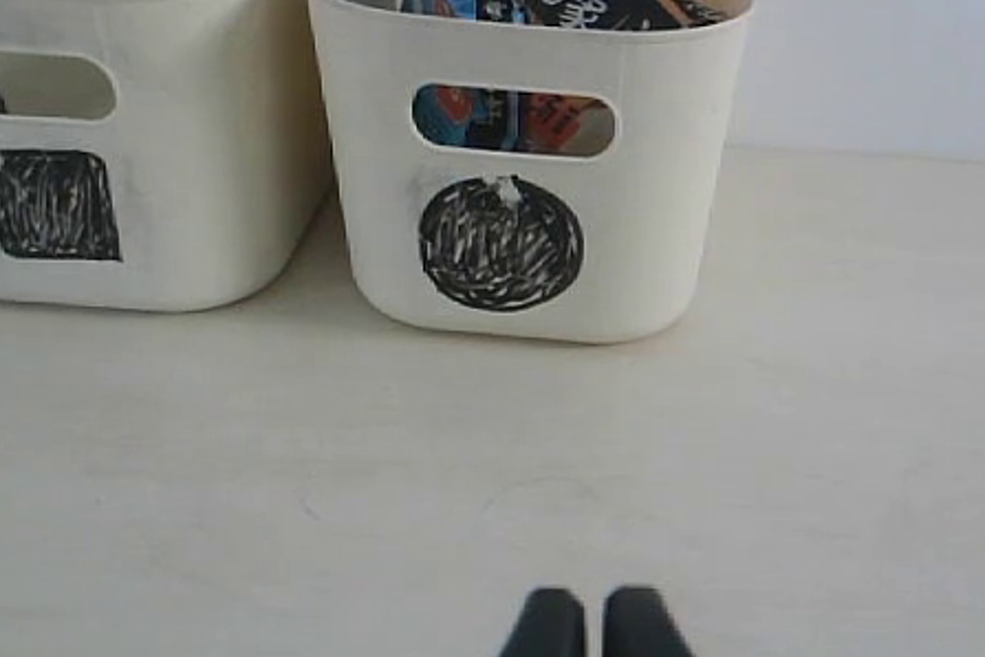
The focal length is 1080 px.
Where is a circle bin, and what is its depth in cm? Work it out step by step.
Pixel: (622, 214)
Edges: (331, 116), (728, 116)
Apparent span = 728 - 331 = 397 px
Actual span ≈ 15.6 cm
Depth = focal length × actual span / apparent span = 1080 × 15.6 / 397 = 42.4 cm
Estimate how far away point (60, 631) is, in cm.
33.6
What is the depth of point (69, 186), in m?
0.444
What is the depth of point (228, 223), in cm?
48.3
